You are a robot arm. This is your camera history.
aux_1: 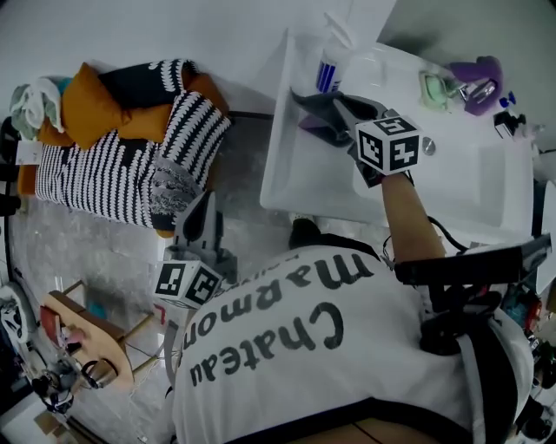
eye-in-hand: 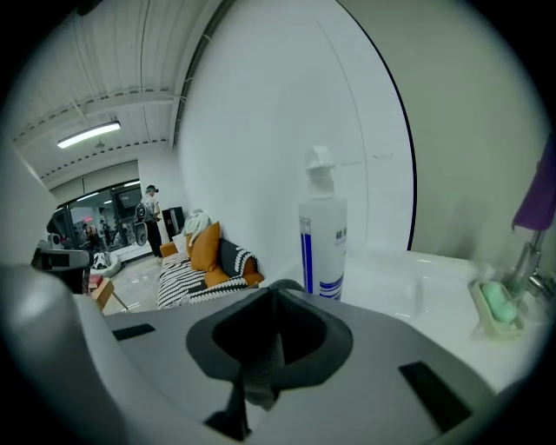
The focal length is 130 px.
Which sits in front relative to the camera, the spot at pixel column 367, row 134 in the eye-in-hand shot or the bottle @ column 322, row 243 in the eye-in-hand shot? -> bottle @ column 322, row 243 in the eye-in-hand shot
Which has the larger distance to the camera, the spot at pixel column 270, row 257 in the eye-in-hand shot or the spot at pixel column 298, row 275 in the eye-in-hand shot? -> spot at pixel column 270, row 257 in the eye-in-hand shot
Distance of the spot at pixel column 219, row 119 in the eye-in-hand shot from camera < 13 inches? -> no
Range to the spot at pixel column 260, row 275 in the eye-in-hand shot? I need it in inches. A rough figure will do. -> 28
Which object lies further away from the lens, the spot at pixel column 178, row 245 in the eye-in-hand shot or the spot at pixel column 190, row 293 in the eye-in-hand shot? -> spot at pixel column 178, row 245 in the eye-in-hand shot
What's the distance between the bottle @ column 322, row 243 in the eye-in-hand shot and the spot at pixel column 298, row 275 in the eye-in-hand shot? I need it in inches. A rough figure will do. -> 7
